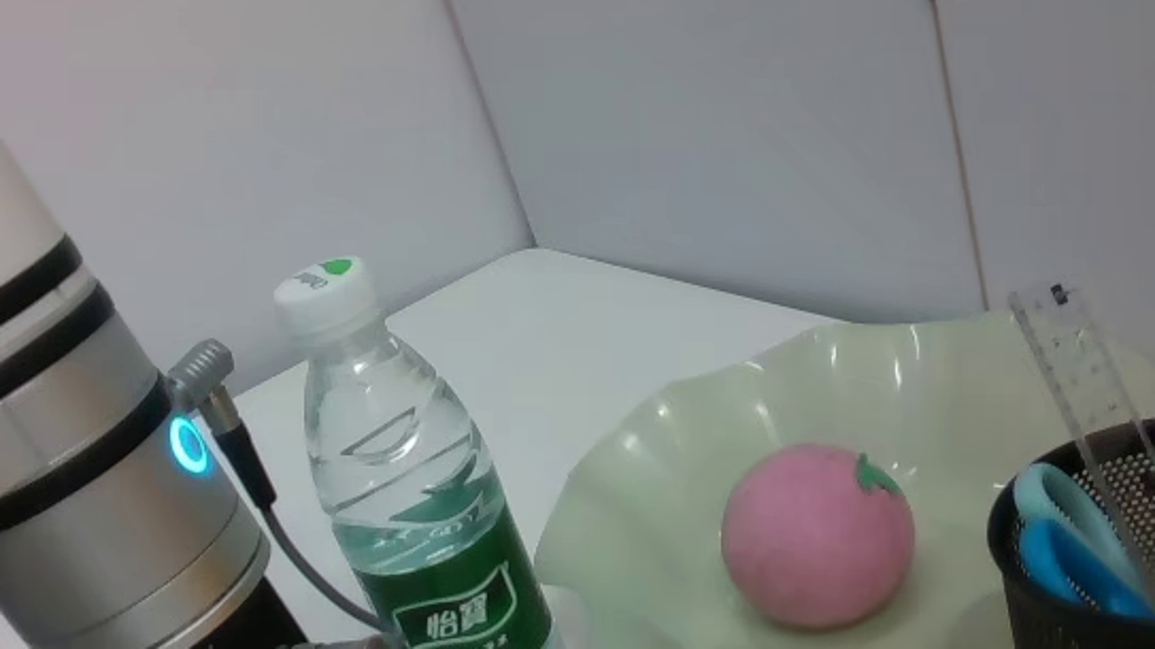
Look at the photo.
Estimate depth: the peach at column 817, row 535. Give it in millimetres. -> Depth: 424 mm.
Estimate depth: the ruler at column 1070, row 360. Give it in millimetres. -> Depth: 310 mm.
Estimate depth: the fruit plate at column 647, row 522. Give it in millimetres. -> Depth: 493 mm.
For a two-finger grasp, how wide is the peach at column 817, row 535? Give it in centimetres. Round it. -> Approximately 6 cm.
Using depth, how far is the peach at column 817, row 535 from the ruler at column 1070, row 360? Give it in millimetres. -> Approximately 127 mm.
